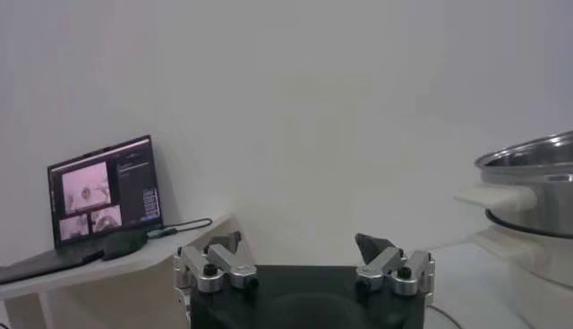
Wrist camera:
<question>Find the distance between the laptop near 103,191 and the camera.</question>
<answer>about 32.8 in</answer>
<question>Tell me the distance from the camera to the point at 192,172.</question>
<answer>about 32.8 in</answer>
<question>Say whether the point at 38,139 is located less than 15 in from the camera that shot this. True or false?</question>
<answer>false</answer>
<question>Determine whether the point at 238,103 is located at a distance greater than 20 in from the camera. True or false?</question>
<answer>true</answer>
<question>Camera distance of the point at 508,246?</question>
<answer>about 12.6 in</answer>
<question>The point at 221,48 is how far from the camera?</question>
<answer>about 31.9 in</answer>
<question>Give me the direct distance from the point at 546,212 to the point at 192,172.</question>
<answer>about 29.7 in</answer>
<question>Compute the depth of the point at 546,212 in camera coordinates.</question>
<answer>about 11.4 in</answer>
